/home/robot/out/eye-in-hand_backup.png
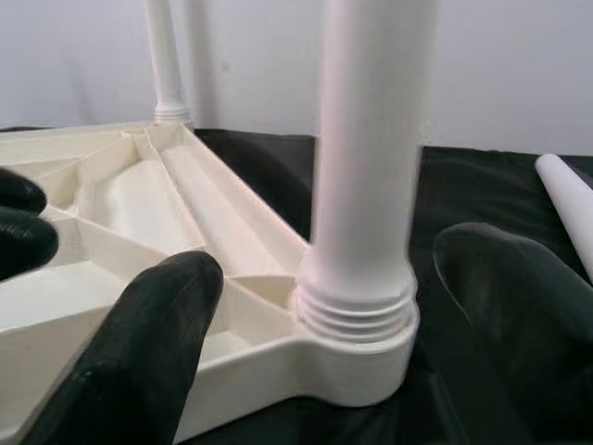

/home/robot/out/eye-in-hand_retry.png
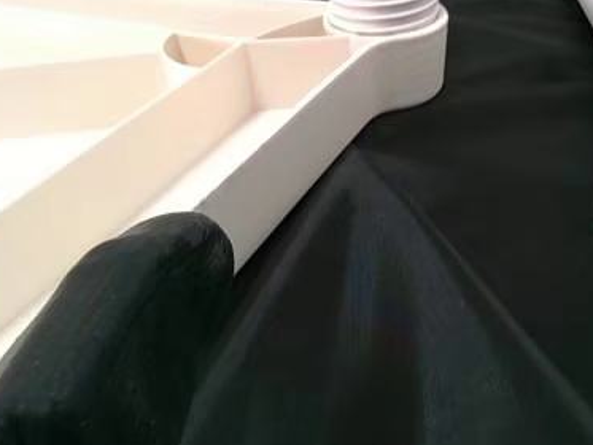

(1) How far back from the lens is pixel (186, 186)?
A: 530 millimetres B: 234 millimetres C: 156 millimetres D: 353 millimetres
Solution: B
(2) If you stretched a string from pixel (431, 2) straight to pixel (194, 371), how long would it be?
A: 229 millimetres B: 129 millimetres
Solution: A
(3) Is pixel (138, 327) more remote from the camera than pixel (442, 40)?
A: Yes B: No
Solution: B
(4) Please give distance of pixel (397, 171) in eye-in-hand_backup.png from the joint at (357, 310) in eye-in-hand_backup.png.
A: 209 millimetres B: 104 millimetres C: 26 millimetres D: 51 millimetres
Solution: D
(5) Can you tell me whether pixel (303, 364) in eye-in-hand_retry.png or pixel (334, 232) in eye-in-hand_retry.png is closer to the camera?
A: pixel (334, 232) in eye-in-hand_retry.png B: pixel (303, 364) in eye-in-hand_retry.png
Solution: B
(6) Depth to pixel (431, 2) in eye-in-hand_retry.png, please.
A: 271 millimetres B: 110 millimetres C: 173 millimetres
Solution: A
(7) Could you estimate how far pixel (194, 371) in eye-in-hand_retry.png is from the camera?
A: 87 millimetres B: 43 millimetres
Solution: A
